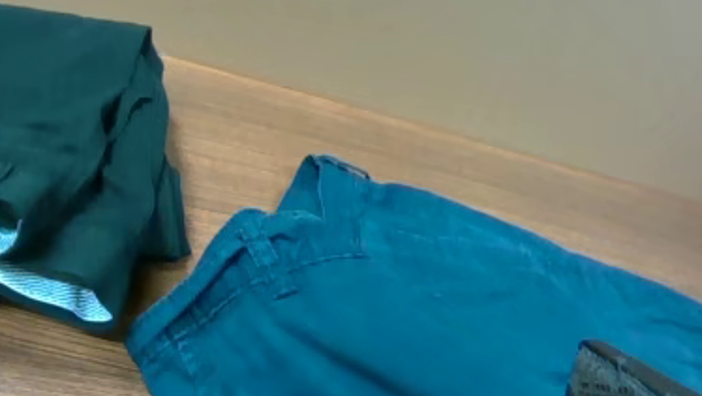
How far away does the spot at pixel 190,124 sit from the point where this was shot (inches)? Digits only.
19.2
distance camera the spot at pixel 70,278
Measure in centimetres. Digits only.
24.4
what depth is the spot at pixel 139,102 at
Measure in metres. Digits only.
0.376
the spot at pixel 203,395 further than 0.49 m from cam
no
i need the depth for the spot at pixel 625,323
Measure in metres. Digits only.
0.478
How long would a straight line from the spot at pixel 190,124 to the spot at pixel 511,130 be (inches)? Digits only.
13.9
